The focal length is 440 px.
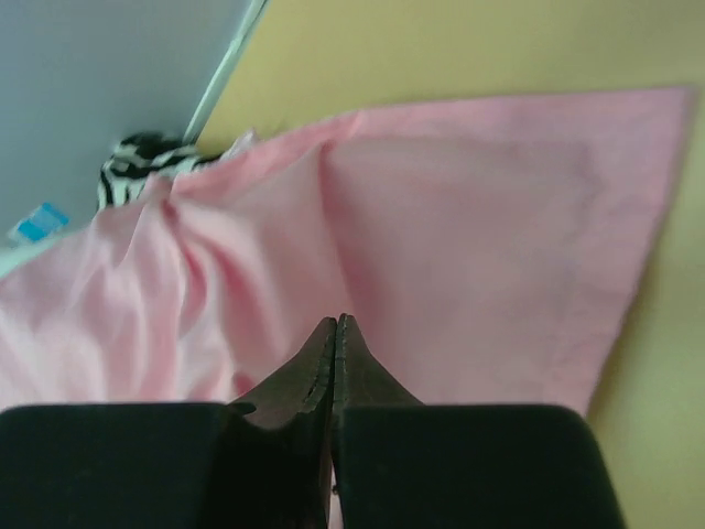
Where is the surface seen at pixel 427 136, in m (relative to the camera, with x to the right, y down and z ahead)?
(0.053, -0.095, 0.314)

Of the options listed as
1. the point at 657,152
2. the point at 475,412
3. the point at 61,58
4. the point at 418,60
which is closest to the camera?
the point at 475,412

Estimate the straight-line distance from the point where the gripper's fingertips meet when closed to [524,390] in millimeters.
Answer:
156

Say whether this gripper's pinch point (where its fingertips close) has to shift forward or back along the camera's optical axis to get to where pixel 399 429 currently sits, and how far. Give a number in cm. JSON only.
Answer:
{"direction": "back", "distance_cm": 11.7}

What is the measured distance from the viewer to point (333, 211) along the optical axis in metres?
0.337

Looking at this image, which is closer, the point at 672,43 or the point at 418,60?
the point at 672,43

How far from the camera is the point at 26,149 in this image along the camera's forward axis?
2.068ft

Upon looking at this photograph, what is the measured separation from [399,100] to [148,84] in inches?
16.04

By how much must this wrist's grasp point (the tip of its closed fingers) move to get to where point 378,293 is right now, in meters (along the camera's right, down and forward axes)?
(0.022, -0.001, 0.157)

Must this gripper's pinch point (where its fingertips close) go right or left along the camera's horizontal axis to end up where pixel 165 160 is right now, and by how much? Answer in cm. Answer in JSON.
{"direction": "left", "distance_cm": 24.1}

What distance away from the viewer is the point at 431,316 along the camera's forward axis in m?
0.285

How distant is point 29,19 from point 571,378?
1.950 feet

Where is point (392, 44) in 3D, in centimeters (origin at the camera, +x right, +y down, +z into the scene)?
(3.3, -19.3, 37.6)

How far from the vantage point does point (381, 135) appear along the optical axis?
340mm

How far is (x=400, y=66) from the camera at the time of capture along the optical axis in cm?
37.4

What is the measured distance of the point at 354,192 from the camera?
0.330 meters

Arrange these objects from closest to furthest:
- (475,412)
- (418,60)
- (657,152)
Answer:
1. (475,412)
2. (657,152)
3. (418,60)

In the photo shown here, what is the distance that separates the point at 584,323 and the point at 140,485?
0.261 m

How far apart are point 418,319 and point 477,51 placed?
7.95 inches

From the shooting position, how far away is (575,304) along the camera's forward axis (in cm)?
25.0

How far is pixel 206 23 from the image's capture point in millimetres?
537

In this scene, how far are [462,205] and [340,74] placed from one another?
22.3 centimetres

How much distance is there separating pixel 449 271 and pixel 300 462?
0.243m

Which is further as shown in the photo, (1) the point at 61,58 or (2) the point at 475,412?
(1) the point at 61,58

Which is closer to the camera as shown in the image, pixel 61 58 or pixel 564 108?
pixel 564 108

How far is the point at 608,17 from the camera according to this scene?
0.254 meters

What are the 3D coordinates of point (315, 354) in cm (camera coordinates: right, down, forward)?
(-0.9, 2.1, 10.5)
